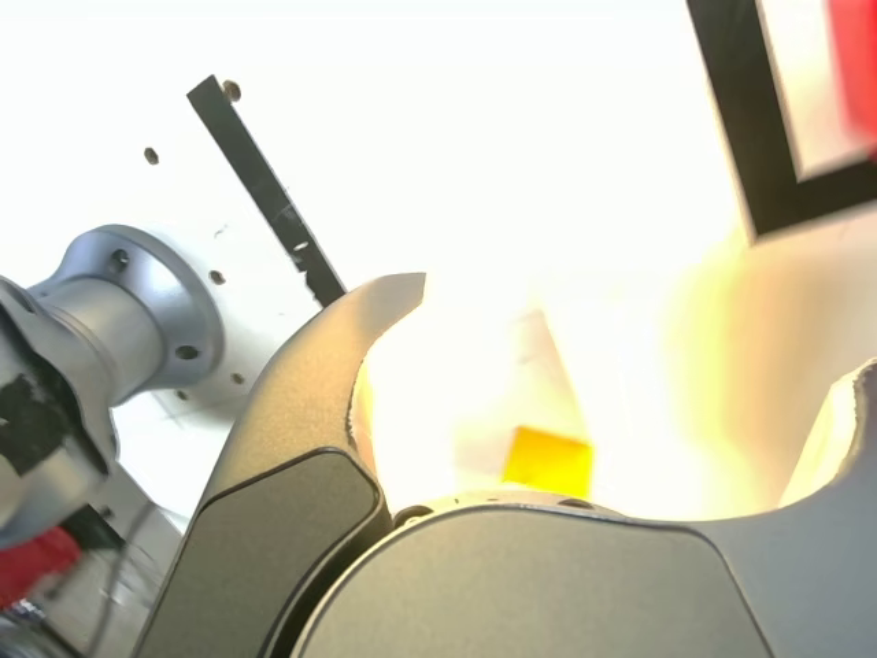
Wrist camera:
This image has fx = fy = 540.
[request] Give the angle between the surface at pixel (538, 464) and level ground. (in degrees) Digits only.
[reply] 77
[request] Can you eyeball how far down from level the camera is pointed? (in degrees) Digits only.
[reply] 53
